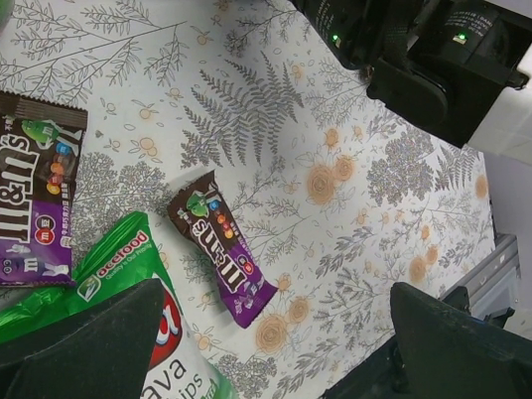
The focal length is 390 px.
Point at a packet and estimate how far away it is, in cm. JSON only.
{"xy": [21, 243], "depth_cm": 24.5}
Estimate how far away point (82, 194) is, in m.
0.30
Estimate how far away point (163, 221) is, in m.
0.33
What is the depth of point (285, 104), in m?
0.40
